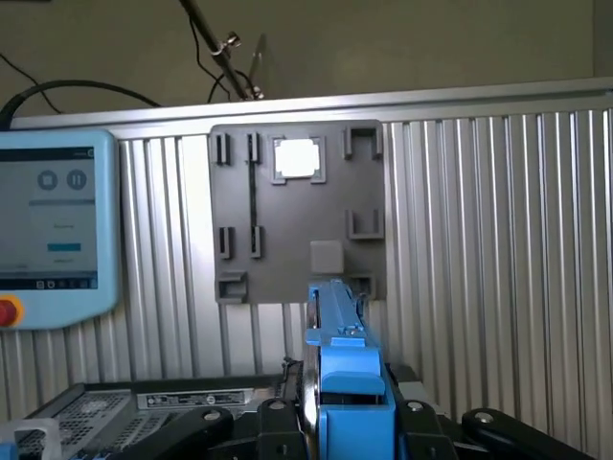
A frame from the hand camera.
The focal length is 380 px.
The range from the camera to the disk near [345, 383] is 108 mm.
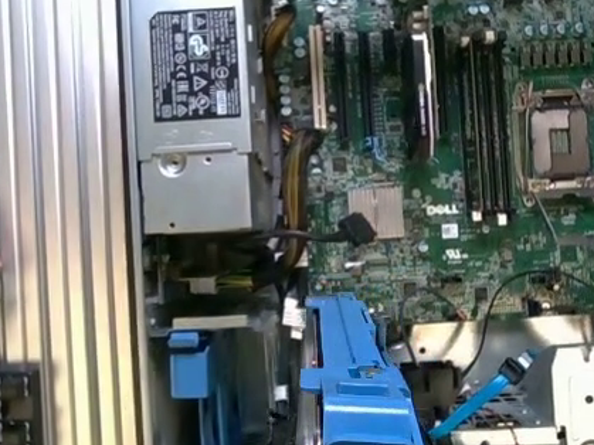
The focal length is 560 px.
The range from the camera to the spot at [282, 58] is 471 mm.
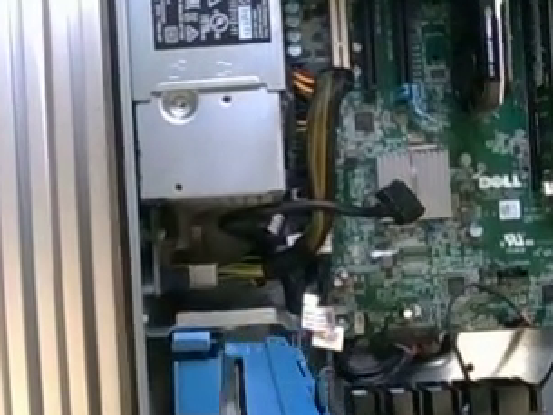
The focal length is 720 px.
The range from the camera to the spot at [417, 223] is 461 mm.
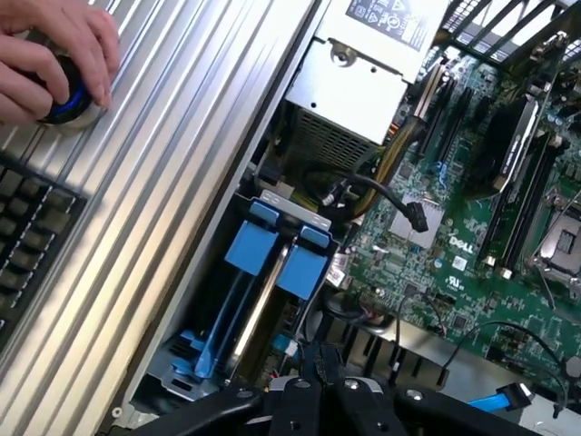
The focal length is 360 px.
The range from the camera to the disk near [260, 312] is 208 mm.
